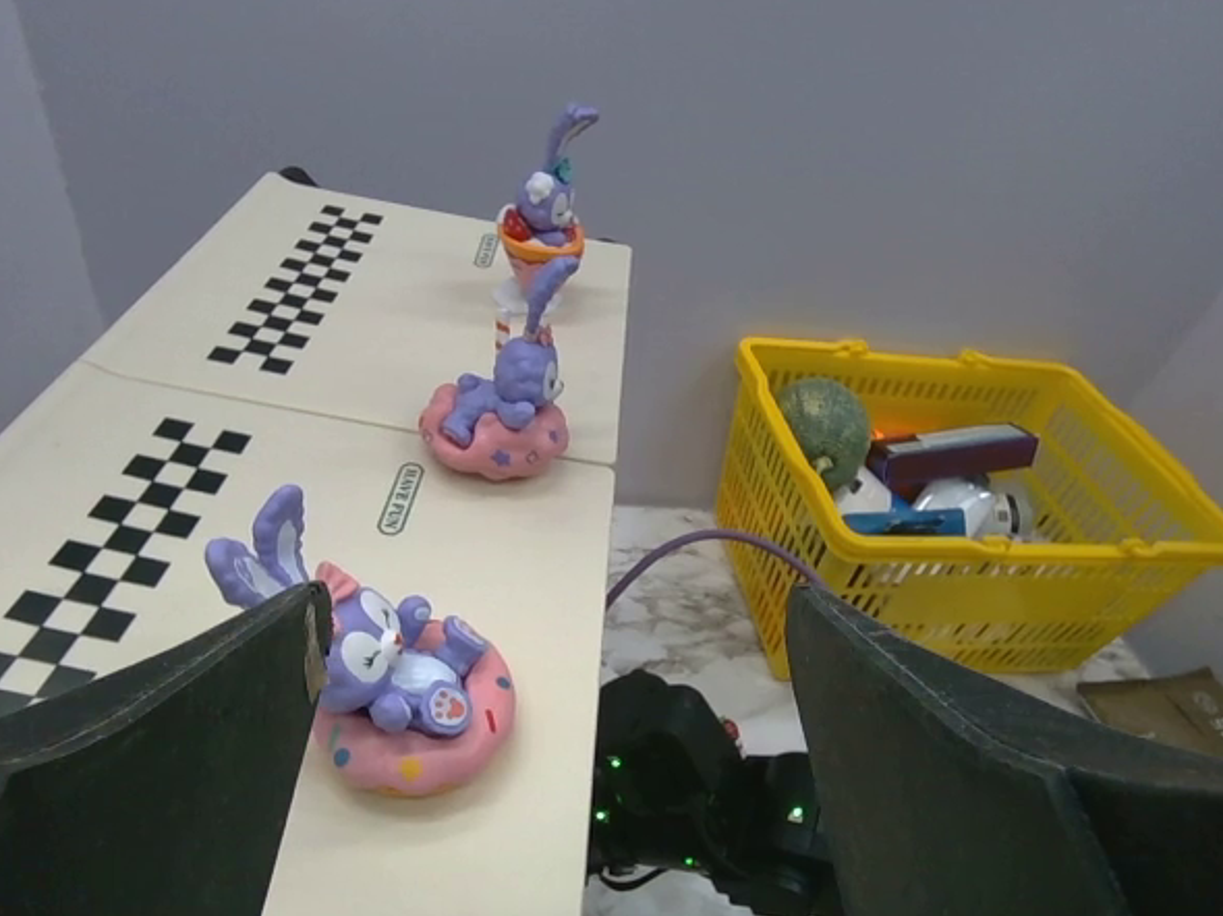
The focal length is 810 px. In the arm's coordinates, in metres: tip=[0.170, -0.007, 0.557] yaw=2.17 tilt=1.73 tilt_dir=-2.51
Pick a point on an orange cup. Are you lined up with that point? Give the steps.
Orange cup: at (544, 222)
Where the gripper would land if lowered straight down: (487, 888)
Offset right in the image ≈ -0.008 m, after correcting for the viewing angle (in raw pixels, the point is right of the landing spot)
Offset up in the image ≈ 0.317 m
Image right, in the arm's axes = (cos(yaw), sin(yaw)) = (cos(2.17), sin(2.17)) = (-0.564, 0.826)
Image up, in the arm's axes = (-sin(yaw), cos(yaw)) = (-0.826, -0.564)
Move = offset right × image right + offset up × image up = -0.008 × (-0.564, 0.826) + 0.317 × (-0.826, -0.564) = (-0.257, -0.185) m
Target = tip + move = (0.170, -0.007) + (-0.257, -0.185) = (-0.087, -0.192) m
Length of the move = √((-0.257)² + (-0.185)²) = 0.317 m
Lined up (within 0.02 m)? 0.317 ≥ 0.02, so no
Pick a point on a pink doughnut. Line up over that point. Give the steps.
Pink doughnut: at (490, 425)
Where the gripper would land if lowered straight down: (487, 888)
Offset right in the image ≈ -0.018 m
Offset up in the image ≈ 0.174 m
Image right, in the arm's axes = (cos(yaw), sin(yaw)) = (cos(2.17), sin(2.17)) = (-0.564, 0.826)
Image up, in the arm's axes = (-sin(yaw), cos(yaw)) = (-0.826, -0.564)
Move = offset right × image right + offset up × image up = -0.018 × (-0.564, 0.826) + 0.174 × (-0.826, -0.564) = (-0.134, -0.113) m
Target = tip + move = (0.170, -0.007) + (-0.134, -0.113) = (0.036, -0.120) m
Length of the move = √((-0.134)² + (-0.113)²) = 0.175 m
Lined up before moving (within 0.02 m)? 0.175 ≥ 0.02, so no
